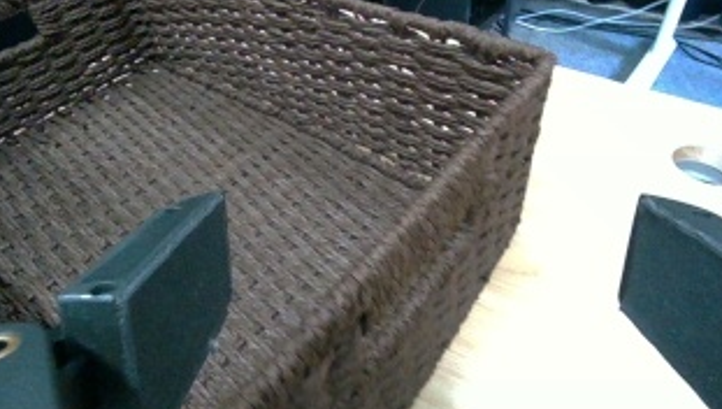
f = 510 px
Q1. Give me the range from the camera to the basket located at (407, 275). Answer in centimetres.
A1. 17.0

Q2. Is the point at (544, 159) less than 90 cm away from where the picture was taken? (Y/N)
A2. Y

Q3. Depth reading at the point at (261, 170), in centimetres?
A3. 37.0

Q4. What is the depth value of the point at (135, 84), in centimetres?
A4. 46.1

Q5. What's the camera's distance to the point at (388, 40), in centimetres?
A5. 29.9

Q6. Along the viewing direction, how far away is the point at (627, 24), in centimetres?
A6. 187.7

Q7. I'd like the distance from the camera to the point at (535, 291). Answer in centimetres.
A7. 28.7

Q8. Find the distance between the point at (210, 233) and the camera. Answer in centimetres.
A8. 7.7

